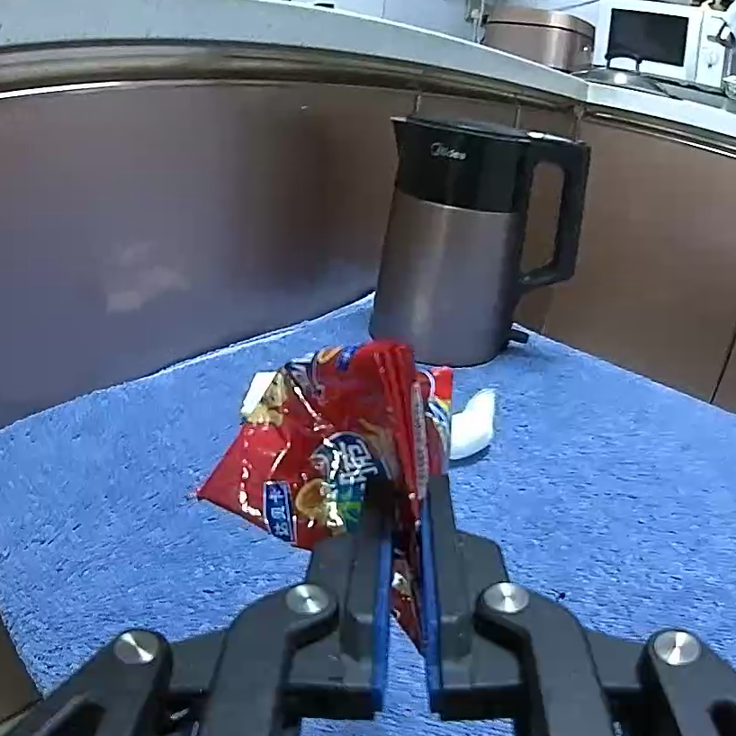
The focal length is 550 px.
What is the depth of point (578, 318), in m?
1.256
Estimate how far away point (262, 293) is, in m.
0.574
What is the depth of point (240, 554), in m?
0.309
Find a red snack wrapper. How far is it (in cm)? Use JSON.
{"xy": [342, 419], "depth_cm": 12.1}
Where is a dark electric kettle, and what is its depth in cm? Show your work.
Location: (452, 285)
Endpoints: (464, 366), (493, 126)
Span in pixels = sqrt((493 - 464)**2 + (366 - 126)**2) = 242 px
Physical span ~ 24.0 cm
Depth = focal length * physical span / span in pixels = 550 * 24.0 / 242 = 54.5 cm
